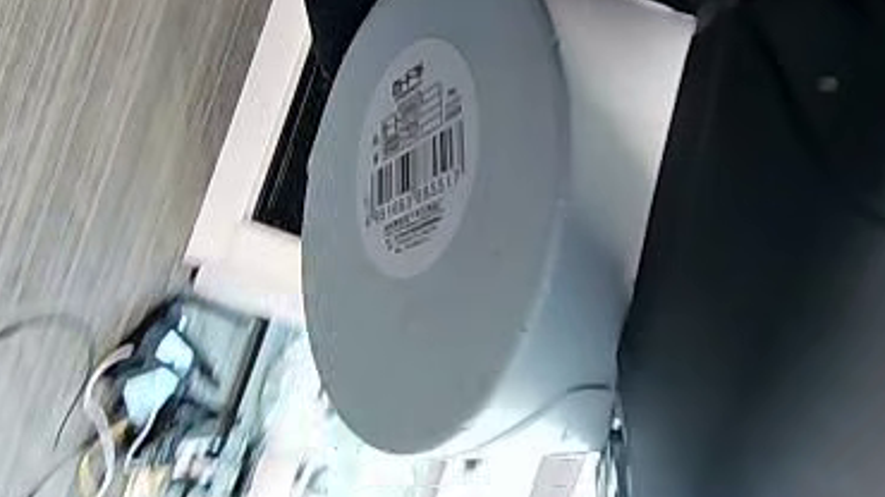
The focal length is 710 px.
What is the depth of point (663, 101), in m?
0.08
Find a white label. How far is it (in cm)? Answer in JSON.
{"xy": [419, 146], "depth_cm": 9.5}
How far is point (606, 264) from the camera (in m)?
0.07
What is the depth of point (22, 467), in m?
1.20
